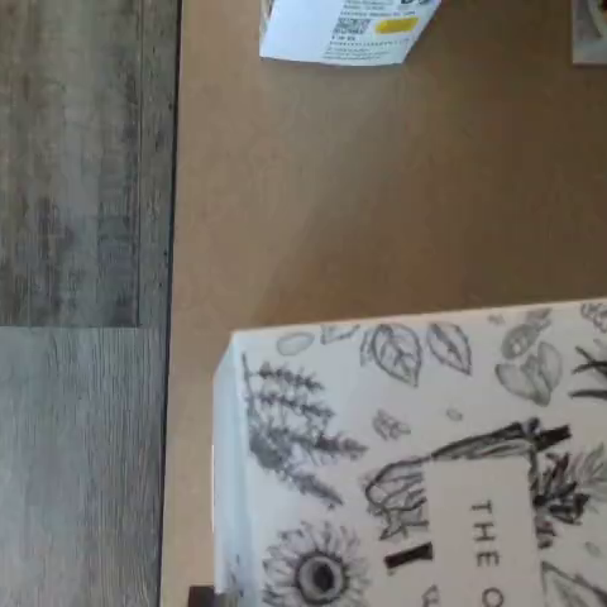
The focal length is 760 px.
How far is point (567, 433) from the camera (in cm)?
10.9
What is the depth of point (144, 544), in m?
0.353
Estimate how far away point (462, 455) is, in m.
0.108
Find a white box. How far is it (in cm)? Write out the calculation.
Position in the image: (338, 32)
Endpoints: (261, 32), (420, 32)
Apparent size = 420 - 261 = 159 px
Real size ~ 5.8 cm
Depth = focal length * real size / apparent size = 760 * 5.8 / 159 = 27.7 cm
